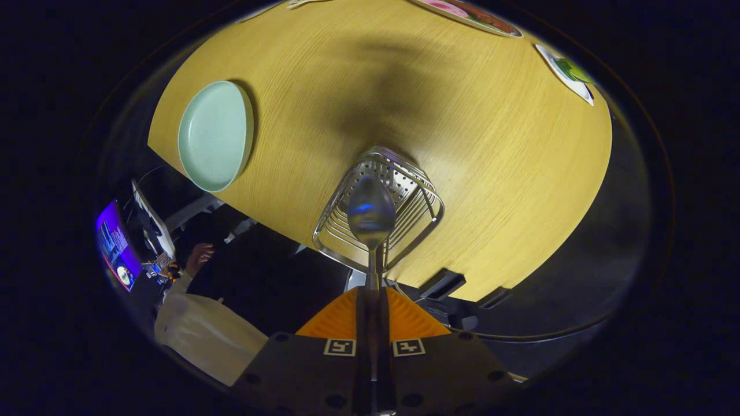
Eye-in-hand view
Between the spot at (337,104) and the spot at (532,229), which is nearer the lens?
1: the spot at (532,229) 2: the spot at (337,104)
-> 2
Could you estimate how far the tabletop at pixel (492,174) is from the camera?
1: 7.7 inches 2: 3.8 inches
-> 1
Work out how far the spot at (299,197) is from the camera's viewpoint.
1: 15.0 inches 2: 9.8 inches
-> 2
depth of the spot at (474,177)
1: 7.9 inches 2: 3.8 inches
-> 1
